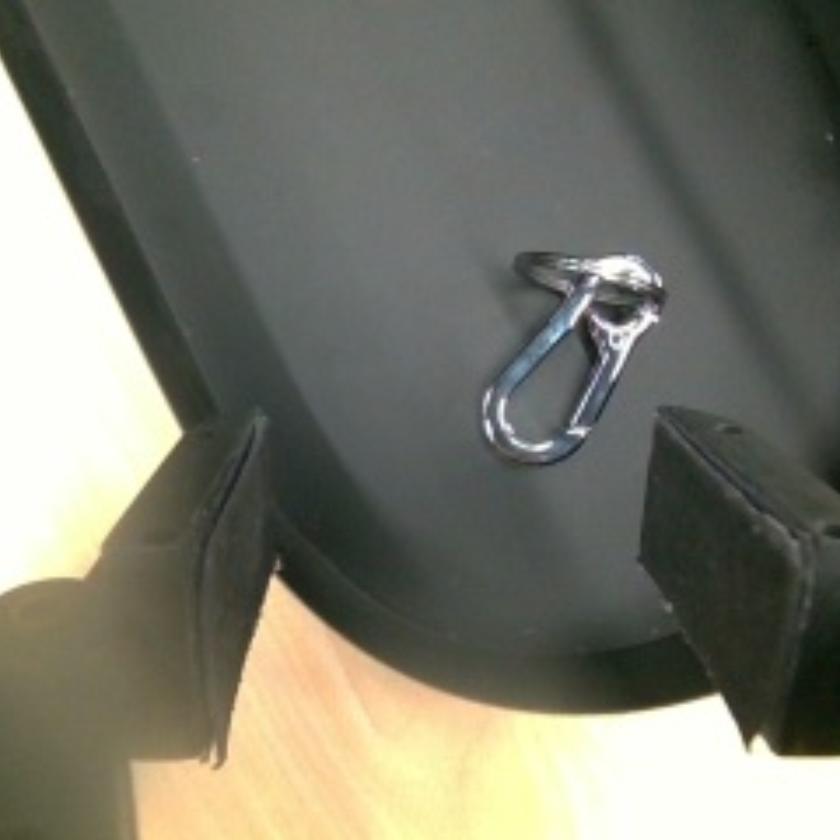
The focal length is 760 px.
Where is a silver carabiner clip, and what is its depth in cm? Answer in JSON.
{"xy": [610, 288], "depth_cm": 16.5}
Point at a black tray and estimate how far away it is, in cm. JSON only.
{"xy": [323, 155], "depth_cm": 16.4}
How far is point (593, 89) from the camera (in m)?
0.16
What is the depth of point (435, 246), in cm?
16.5
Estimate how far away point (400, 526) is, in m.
0.17
